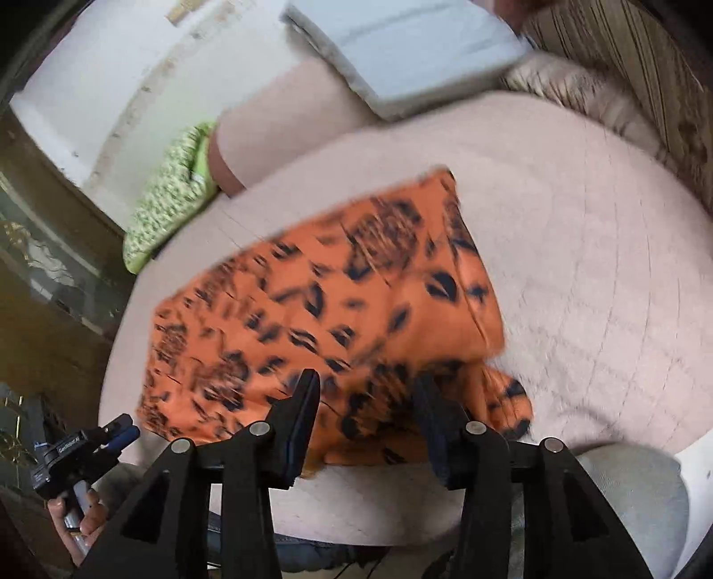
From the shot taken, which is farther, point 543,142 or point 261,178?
point 261,178

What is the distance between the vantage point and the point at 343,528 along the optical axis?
142 mm

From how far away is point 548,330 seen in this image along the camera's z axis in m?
0.153

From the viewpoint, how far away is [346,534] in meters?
0.138

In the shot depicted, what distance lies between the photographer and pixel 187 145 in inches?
25.35

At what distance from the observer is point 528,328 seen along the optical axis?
0.162m

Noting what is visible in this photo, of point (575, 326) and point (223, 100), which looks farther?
point (223, 100)

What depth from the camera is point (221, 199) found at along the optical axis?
0.699 metres

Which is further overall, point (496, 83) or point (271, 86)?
point (271, 86)

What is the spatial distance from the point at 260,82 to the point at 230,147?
12.27 inches

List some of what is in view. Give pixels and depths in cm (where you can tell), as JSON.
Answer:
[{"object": "pale blue pillow", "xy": [401, 49]}, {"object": "quilted cushion", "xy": [602, 250]}, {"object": "green patterned cushion", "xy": [170, 196], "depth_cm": 62.3}]

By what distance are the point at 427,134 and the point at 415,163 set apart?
0.286ft

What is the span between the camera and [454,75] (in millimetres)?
321

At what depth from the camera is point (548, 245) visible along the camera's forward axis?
0.597 feet

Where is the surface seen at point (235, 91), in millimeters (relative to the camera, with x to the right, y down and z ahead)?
(-422, -712, 663)

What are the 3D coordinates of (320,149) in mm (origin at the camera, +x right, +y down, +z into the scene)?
(-86, -335, 542)

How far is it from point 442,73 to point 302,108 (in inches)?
13.45

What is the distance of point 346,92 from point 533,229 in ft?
1.706
